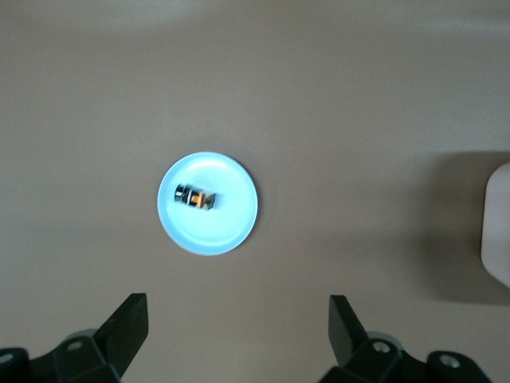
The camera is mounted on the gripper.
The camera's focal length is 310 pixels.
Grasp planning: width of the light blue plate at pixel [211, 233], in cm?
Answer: 19
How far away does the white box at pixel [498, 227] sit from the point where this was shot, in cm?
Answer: 45
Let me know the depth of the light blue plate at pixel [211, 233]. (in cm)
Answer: 57
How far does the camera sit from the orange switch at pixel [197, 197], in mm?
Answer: 537
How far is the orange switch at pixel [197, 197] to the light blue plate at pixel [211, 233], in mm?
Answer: 77
